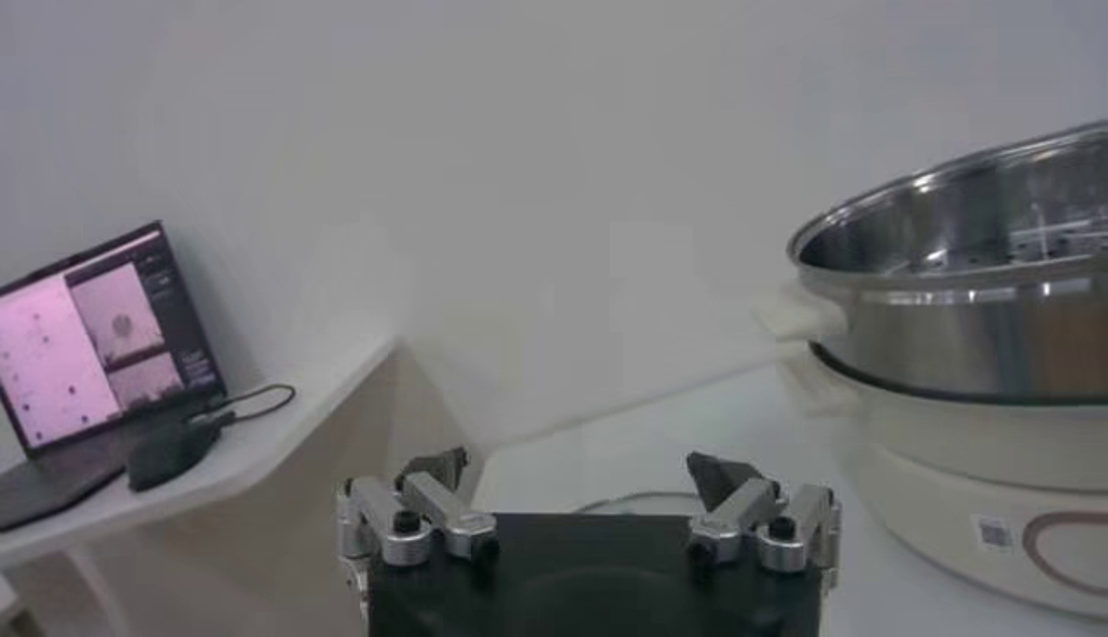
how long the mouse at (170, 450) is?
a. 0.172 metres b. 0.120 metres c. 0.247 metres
b

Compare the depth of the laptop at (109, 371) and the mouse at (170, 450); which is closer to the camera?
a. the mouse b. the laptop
a

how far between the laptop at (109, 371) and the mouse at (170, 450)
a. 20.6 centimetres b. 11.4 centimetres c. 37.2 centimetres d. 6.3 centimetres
c

